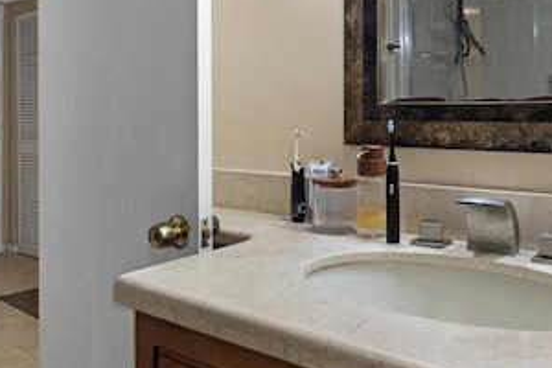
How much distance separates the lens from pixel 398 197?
1.14 meters

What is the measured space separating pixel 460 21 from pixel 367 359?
2.84ft

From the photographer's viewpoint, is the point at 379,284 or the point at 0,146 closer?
the point at 379,284

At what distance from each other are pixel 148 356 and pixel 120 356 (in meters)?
0.37

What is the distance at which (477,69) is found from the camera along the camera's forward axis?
1.18 metres

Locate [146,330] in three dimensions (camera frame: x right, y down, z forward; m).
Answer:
(-0.21, 0.23, 0.88)

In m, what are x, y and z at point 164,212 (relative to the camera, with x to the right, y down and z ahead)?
(-0.23, 0.05, 1.11)

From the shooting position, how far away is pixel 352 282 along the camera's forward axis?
3.48 ft

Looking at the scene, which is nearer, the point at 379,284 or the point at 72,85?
the point at 379,284

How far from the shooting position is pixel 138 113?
45.2 inches

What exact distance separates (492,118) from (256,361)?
744 millimetres

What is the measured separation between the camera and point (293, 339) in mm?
675

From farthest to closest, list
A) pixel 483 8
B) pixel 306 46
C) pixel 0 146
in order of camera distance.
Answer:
pixel 0 146 → pixel 306 46 → pixel 483 8

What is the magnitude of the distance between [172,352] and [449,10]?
36.4 inches

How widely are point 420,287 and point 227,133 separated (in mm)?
821

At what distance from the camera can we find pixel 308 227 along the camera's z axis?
4.28 feet

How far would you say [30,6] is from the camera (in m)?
4.38

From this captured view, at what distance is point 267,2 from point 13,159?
3.89 metres

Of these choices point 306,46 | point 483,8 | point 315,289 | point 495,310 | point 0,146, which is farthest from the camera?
point 0,146

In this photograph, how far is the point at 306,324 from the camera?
69cm

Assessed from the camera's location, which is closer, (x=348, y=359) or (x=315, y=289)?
(x=348, y=359)

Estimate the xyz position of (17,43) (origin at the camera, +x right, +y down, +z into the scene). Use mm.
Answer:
(-2215, -1213, 4544)

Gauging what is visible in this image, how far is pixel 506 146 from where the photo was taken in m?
1.14
